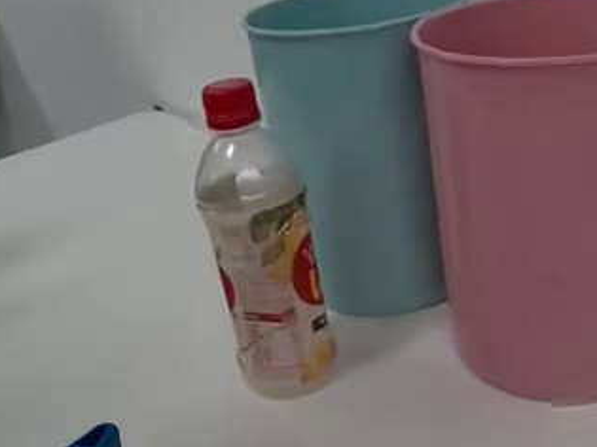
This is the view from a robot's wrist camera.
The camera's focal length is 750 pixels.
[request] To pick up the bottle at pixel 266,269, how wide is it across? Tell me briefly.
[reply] That'd be about 60 millimetres.
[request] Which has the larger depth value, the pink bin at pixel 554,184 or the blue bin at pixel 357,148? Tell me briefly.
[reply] Looks like the blue bin.
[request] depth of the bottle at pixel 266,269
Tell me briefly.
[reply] 453 millimetres or so.
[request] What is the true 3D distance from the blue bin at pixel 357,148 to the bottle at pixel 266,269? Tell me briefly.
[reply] Roughly 108 millimetres in a straight line.
